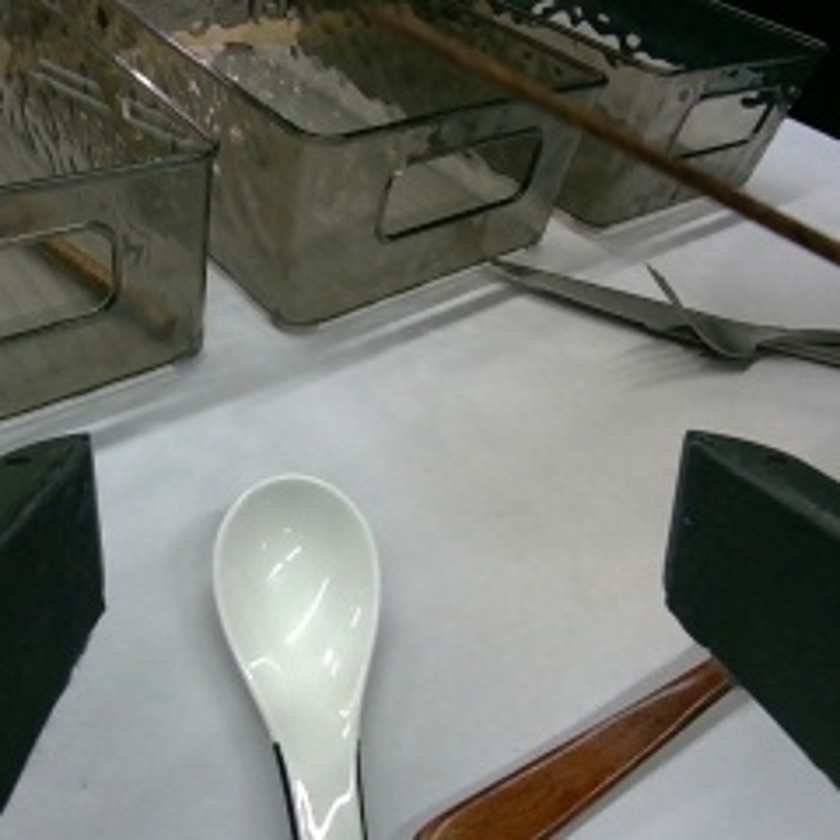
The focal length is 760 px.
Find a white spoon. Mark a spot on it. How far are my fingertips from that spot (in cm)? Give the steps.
Where the fingertips would meet: at (389, 470), depth ≈ 11.4 cm
White spoon: at (295, 579), depth ≈ 19.3 cm
Forward = object depth - fingertip depth = 19.3 - 11.4 = 7.9 cm
Right of the fingertips ≈ -1.7 cm
Down from the fingertips ≈ 3.3 cm
Total distance = sqrt(forward^2 + right^2 + down^2) = sqrt(7.9^2 + (-1.7)^2 + 3.3^2) = 8.7 cm
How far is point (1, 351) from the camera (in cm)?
21.3
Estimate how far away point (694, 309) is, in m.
0.32
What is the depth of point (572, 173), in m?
0.36
